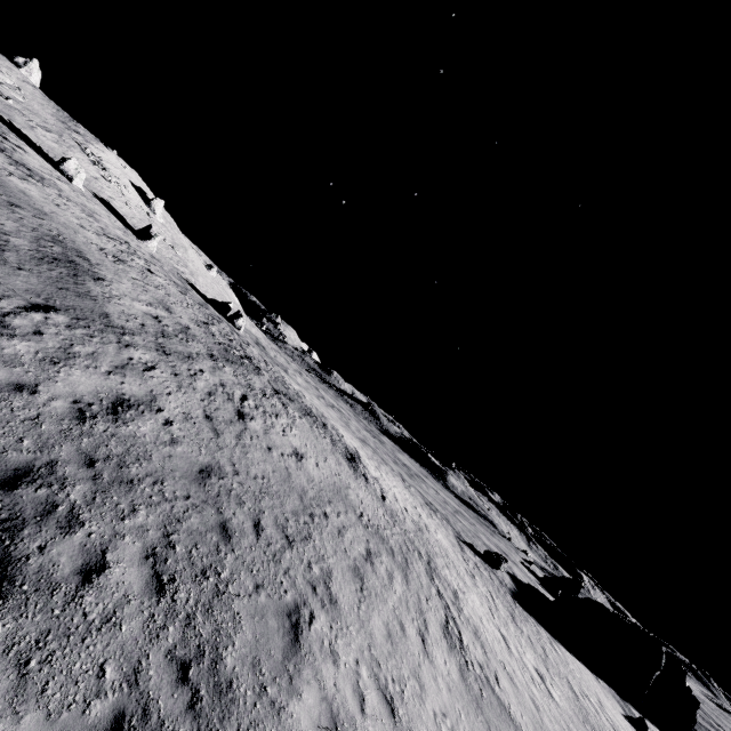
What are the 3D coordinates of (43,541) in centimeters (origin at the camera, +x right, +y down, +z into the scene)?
(-471, 259, 536)

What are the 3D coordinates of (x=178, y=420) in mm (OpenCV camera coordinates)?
(-5361, 1590, 10492)

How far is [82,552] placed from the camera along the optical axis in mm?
5637

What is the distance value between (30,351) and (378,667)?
10.9 m

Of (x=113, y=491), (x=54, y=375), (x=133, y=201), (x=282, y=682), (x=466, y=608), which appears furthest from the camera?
(x=133, y=201)

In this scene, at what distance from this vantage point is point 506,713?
1274 cm

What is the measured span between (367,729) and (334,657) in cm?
129

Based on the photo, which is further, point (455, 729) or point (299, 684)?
point (455, 729)

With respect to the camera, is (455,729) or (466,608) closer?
(455,729)

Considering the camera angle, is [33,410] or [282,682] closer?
[282,682]

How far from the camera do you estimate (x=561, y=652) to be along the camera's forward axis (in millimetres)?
29016

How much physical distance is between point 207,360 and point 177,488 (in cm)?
964

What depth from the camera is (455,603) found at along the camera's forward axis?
56.3 feet

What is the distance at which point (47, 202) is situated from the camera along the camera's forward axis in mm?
18641

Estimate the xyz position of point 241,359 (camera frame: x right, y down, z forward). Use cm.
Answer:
(-782, -40, 2308)

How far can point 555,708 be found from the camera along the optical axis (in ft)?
57.7

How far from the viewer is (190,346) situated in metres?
16.6

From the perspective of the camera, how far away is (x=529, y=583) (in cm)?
4897

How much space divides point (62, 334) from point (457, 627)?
1728 cm

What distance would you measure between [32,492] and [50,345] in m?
4.60

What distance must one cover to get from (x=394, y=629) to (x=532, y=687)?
1199 cm

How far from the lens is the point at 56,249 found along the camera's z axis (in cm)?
1359

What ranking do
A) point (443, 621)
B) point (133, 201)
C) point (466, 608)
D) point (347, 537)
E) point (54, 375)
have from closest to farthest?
point (54, 375), point (347, 537), point (443, 621), point (466, 608), point (133, 201)
